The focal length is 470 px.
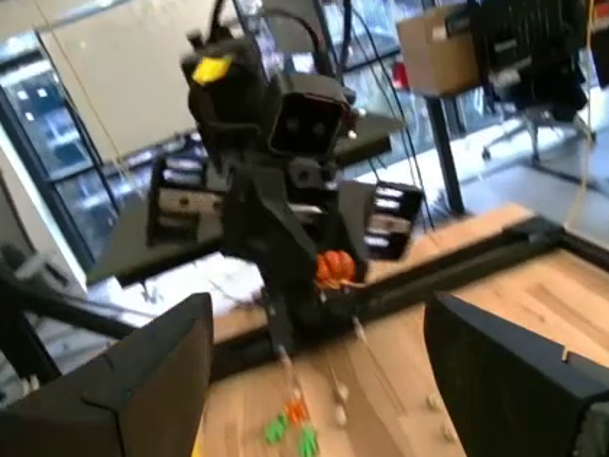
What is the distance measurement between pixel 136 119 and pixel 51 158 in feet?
2.754

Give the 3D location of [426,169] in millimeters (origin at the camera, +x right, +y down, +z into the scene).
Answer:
(847, -411, 3342)

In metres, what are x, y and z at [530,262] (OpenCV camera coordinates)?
(0.314, 0.048, 0.669)

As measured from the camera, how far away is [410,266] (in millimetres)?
719

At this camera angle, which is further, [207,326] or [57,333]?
[57,333]

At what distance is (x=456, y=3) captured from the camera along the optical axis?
2.168 meters

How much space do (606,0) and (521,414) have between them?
2.999m

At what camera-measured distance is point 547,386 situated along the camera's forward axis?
66mm

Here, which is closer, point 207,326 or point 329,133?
point 207,326

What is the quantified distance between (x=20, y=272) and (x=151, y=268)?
140.9 centimetres

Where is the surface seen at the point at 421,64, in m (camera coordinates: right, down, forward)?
(0.566, -0.799, 2.313)

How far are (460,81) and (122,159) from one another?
6.860 feet

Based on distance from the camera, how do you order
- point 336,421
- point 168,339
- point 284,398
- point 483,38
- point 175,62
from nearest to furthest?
point 168,339, point 336,421, point 284,398, point 483,38, point 175,62

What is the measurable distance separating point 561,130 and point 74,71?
3.223 metres

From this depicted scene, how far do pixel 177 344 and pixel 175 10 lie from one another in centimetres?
316.4

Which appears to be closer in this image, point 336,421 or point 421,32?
point 336,421

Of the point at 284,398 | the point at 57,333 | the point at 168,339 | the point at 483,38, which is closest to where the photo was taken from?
the point at 168,339

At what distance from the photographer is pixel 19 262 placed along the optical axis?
2.130 meters

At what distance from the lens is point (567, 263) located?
25.29 inches

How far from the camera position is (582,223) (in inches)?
92.56

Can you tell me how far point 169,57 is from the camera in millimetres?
2886

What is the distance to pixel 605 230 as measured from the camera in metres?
2.237

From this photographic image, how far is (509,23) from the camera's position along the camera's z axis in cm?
209.3
